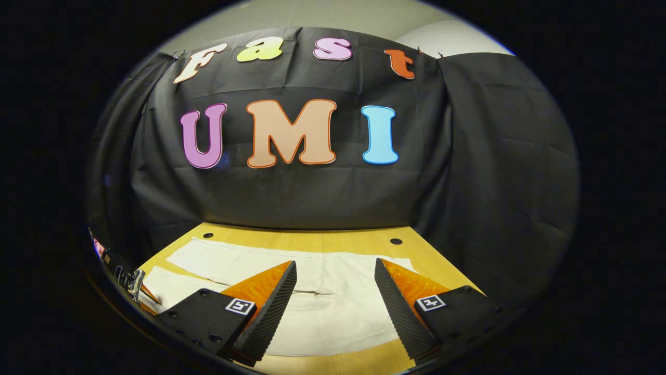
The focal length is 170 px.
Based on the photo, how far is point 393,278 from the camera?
0.107 meters

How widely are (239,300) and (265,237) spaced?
62.3cm

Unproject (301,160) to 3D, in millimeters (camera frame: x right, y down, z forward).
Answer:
(-126, -135, 620)

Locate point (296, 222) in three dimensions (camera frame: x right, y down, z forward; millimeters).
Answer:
(-161, 148, 699)

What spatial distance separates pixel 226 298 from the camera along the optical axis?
0.064 metres

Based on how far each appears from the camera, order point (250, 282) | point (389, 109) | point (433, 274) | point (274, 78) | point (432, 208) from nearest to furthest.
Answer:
point (250, 282) < point (433, 274) < point (274, 78) < point (389, 109) < point (432, 208)

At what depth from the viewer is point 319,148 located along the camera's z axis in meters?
0.620

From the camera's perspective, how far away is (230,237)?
1.938 ft

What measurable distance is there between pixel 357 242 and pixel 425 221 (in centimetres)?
40.9

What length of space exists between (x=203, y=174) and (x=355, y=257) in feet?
2.343

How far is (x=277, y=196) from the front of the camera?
650mm

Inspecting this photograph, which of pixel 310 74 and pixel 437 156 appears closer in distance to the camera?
pixel 310 74

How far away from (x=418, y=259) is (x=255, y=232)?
66.6 cm

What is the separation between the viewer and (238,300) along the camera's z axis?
0.067 metres

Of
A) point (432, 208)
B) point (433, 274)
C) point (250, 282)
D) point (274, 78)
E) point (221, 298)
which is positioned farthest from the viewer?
point (432, 208)

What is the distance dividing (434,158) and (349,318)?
801 mm

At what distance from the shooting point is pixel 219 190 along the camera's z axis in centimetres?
59.9

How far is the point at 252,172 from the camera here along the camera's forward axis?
1.960ft

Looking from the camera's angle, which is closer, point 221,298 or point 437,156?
point 221,298

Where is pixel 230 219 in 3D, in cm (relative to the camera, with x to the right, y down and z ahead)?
(-48.8, 14.5, 67.0)

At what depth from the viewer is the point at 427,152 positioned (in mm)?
682

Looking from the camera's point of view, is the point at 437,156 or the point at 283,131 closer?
the point at 283,131

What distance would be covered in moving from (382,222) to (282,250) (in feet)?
1.475
